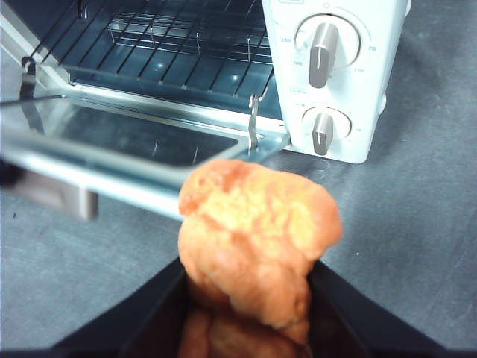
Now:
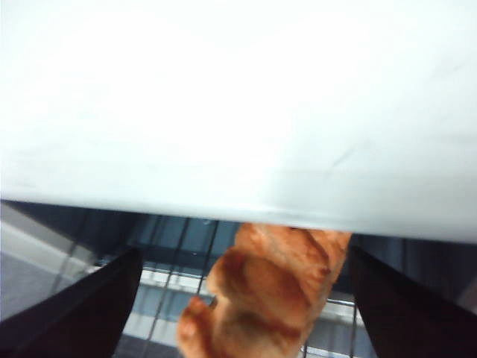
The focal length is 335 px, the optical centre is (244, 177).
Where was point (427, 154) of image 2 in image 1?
out of view
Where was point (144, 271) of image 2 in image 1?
[106, 92]
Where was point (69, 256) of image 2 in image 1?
[54, 70]
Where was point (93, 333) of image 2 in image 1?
on the gripper
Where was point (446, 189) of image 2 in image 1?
out of view
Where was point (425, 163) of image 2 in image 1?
out of view
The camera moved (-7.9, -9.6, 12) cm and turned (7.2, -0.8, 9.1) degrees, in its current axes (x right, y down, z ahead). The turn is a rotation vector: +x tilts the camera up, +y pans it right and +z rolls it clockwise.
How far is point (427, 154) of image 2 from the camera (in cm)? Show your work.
Match in image 1: out of view, so can't triangulate
Depth ≈ 6.8 cm
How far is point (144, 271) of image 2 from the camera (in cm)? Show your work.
Match in image 1: (106, 92)
Lens distortion: small
Corrected for the turn = (106, 92) rotated by (-7.2, 0.8, -9.1) degrees = (106, 158)
Parallax in y = 158 − 271 = -113 px
Pixels from centre = 158 − 177 = -19 px
Depth = (focal length × move down − pixels from centre × move ahead) / parallax = (335 × (-9.6) − (-19) × 12) / (-113) = (-3216 − (-228)) / (-113) = -2988 / (-113) = 26.4 cm
